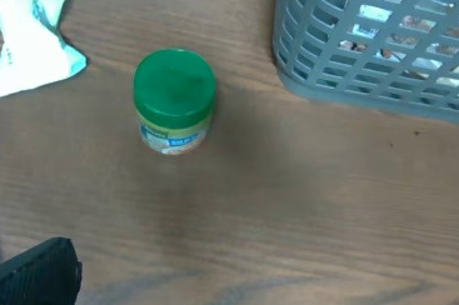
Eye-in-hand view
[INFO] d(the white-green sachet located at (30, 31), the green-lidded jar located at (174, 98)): 15.5 cm
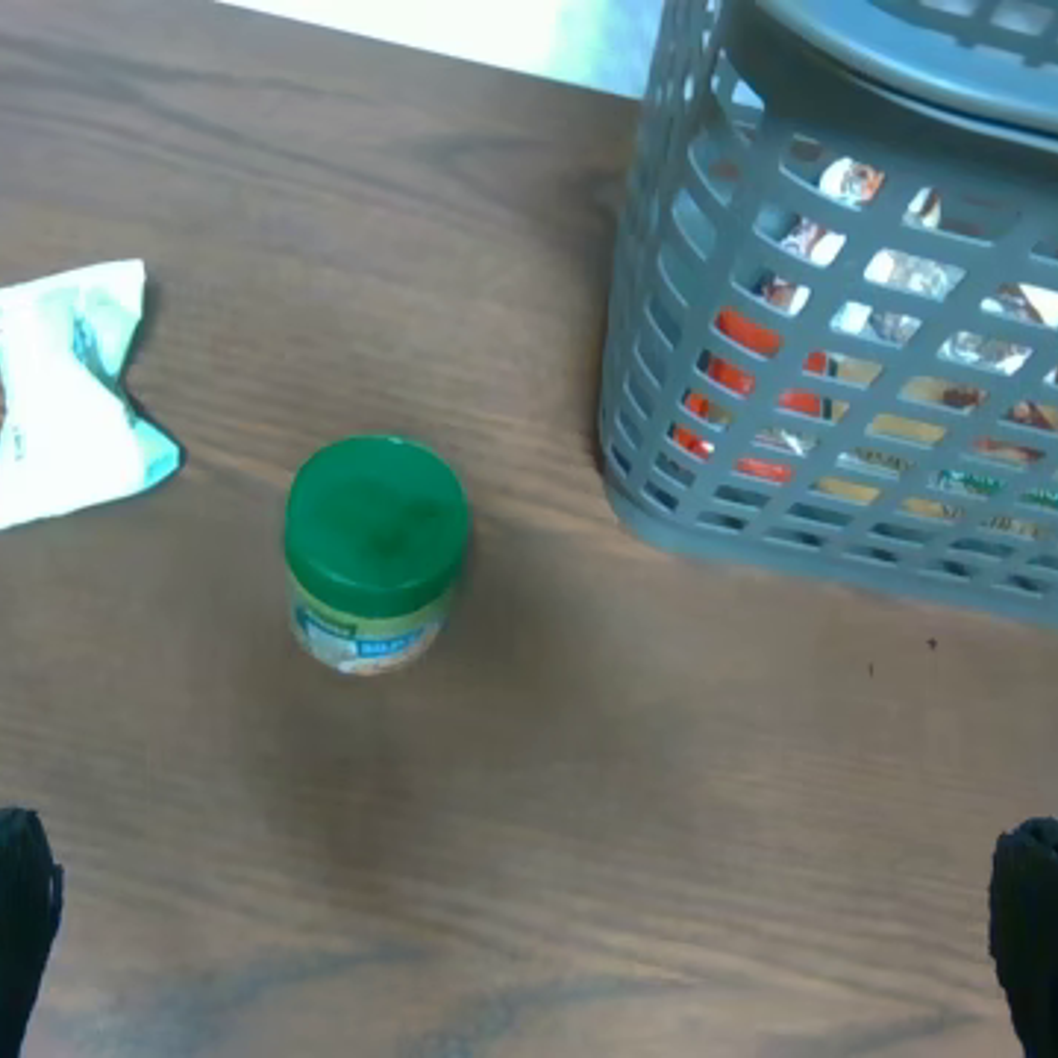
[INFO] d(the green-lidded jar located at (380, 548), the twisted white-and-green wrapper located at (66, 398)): 15.4 cm
